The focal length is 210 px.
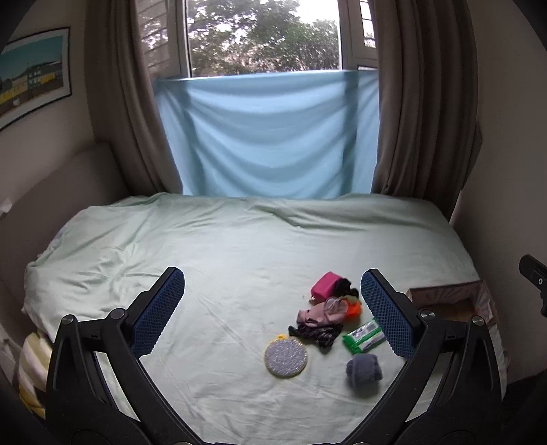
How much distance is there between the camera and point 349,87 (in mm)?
890

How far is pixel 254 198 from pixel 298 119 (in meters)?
0.478

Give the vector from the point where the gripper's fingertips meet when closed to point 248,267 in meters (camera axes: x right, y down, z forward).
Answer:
(-0.089, 0.161, 0.583)

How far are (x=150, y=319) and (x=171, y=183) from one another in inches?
50.67

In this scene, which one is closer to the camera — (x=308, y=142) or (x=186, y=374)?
(x=186, y=374)

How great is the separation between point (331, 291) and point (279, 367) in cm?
26.5

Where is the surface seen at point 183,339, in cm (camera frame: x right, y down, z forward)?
(-26.2, 36.8, 48.5)

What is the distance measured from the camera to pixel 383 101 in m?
0.743

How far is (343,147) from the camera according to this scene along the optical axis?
108.0cm

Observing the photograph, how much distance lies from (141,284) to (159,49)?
1262 millimetres

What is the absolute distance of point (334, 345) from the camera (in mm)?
465

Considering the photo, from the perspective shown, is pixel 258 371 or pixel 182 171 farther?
pixel 182 171

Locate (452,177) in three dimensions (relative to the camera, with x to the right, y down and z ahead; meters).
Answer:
(0.966, -0.183, 0.828)

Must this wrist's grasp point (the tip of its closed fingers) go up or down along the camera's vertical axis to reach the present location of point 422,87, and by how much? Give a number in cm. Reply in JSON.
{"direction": "up", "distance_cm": 57.9}

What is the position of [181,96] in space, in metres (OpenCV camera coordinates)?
(-0.540, -0.668, 1.007)

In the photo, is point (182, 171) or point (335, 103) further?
point (182, 171)

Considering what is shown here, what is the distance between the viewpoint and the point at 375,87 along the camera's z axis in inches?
33.93

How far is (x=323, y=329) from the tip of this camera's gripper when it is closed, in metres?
0.466

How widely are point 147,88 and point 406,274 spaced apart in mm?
1457

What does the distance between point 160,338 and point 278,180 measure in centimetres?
102.2

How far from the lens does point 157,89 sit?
967 millimetres

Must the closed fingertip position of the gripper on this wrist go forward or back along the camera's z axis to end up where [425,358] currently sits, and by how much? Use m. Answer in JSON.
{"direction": "back", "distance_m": 0.087}

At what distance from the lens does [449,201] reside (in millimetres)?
875

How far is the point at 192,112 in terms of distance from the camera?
1.066 metres

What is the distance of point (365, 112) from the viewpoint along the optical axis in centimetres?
94.7

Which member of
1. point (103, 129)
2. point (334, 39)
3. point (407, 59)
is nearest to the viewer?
point (407, 59)

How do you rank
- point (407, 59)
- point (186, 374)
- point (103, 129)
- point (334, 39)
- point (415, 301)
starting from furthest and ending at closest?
point (103, 129), point (334, 39), point (407, 59), point (415, 301), point (186, 374)
